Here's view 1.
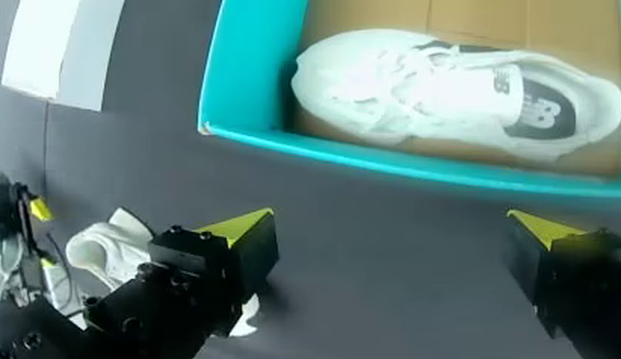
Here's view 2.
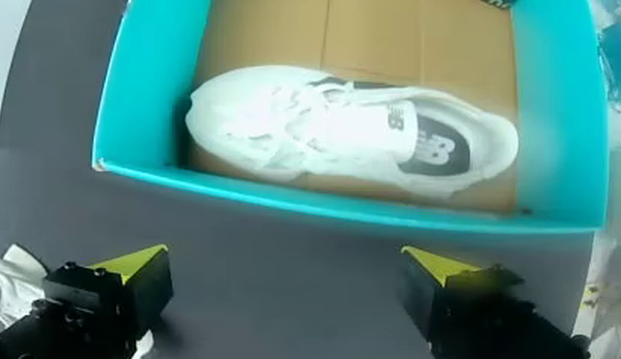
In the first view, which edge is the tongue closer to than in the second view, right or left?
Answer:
Right
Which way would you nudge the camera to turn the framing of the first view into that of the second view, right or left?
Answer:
Right
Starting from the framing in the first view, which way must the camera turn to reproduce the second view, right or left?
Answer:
Right
